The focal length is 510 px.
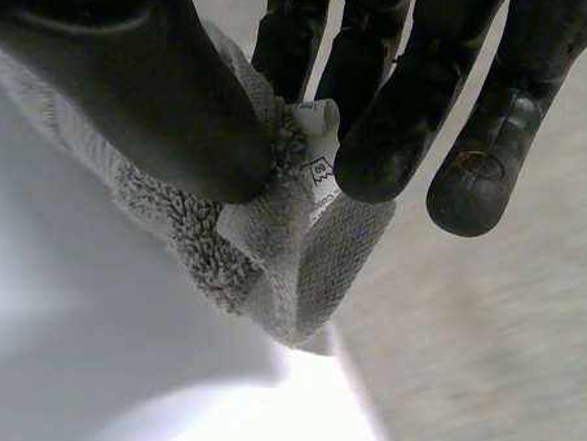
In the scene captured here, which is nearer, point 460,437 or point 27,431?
point 27,431

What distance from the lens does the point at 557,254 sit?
505 millimetres

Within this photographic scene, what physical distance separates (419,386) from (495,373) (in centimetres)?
8.4

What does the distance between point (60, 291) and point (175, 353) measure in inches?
3.72

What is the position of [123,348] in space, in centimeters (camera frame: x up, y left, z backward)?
(-8.3, 11.0, -33.0)

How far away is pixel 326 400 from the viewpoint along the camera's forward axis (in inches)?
20.32

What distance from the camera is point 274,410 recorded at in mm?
432

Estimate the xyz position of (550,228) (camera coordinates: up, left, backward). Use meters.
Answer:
(-0.008, -0.261, -0.509)

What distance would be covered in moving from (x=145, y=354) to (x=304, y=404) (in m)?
0.195

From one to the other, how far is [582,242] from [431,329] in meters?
0.178

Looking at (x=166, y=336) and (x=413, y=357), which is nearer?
(x=166, y=336)

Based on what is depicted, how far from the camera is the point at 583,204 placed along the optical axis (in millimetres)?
496

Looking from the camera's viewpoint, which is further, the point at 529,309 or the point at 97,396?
the point at 529,309

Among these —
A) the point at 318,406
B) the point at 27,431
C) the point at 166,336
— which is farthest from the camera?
the point at 318,406

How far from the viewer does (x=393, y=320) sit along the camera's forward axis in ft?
1.892

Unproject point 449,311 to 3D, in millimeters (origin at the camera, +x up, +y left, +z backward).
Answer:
(-99, -171, -550)

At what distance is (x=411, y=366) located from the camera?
56.7 centimetres

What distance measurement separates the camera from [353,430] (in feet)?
1.749

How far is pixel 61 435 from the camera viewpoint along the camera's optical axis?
0.266 meters

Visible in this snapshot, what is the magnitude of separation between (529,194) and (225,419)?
0.370 metres

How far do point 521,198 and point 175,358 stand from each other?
37.7 centimetres

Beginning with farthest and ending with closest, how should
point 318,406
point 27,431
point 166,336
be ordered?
1. point 318,406
2. point 166,336
3. point 27,431

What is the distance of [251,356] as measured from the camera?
1.461 feet
